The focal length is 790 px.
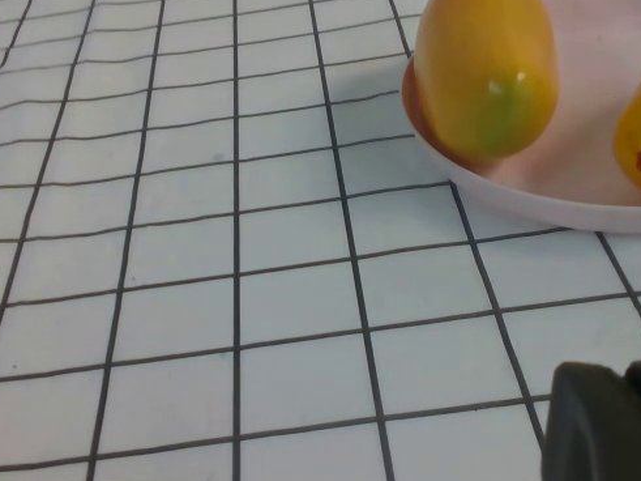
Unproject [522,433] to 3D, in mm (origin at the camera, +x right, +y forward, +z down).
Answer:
(65, 254, 62)

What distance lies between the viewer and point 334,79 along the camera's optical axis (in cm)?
44.3

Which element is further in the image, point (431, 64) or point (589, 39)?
point (589, 39)

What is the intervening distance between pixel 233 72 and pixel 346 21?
81mm

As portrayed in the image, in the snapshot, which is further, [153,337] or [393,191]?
[393,191]

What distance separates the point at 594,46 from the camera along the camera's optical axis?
16.49 inches

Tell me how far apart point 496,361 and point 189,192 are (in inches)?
6.89

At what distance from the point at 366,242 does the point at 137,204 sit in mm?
118

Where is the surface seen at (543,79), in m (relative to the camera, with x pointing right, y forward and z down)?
(0.088, 0.314, -0.063)

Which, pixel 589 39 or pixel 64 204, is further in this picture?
pixel 589 39

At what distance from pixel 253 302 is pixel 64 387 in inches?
3.10

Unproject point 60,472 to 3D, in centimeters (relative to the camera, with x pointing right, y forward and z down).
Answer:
(-8.9, 26.8, 7.9)

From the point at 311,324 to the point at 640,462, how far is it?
0.734ft

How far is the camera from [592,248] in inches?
12.29

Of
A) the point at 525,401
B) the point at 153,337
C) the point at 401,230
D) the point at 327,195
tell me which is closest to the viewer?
the point at 525,401

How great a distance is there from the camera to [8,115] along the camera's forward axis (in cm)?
46.5

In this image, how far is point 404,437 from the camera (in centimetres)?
25.9

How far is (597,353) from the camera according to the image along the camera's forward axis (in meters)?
0.274

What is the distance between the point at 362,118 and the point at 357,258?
10.7 centimetres

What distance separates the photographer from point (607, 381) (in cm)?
10.4

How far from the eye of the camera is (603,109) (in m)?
0.377

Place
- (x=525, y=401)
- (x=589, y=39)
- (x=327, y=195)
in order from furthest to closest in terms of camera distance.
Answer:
(x=589, y=39) → (x=327, y=195) → (x=525, y=401)

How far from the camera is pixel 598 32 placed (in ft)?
1.398
